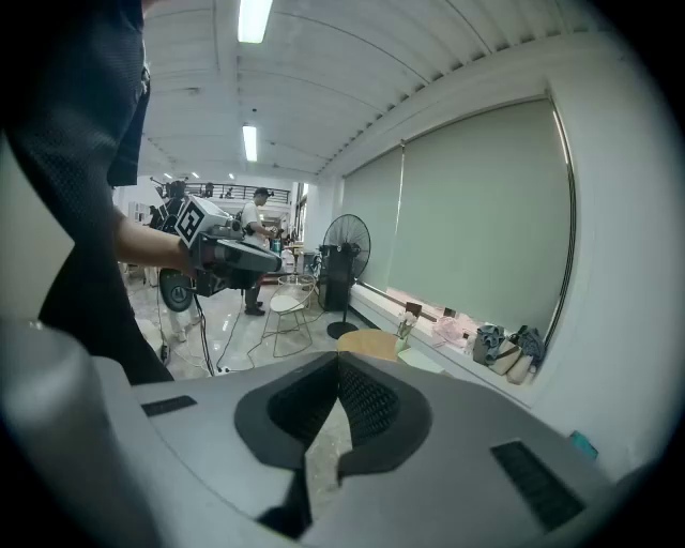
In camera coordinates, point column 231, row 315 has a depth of 210 cm.
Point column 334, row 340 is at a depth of 191 cm.
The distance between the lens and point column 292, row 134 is 228 cm.
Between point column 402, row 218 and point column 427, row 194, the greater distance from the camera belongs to point column 402, row 218.
